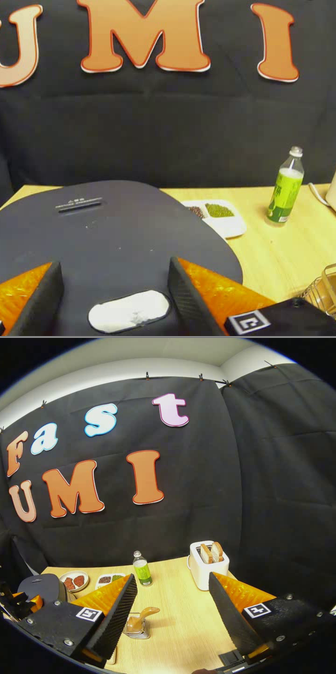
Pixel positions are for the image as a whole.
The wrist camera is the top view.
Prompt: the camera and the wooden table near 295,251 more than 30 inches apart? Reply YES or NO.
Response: NO

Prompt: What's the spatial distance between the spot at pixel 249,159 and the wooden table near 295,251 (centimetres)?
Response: 38.3

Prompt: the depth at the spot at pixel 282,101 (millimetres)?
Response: 617

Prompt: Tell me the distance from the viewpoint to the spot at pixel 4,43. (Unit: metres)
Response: 0.496

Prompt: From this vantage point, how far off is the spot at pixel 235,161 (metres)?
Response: 0.699

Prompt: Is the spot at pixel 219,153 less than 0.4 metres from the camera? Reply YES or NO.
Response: NO

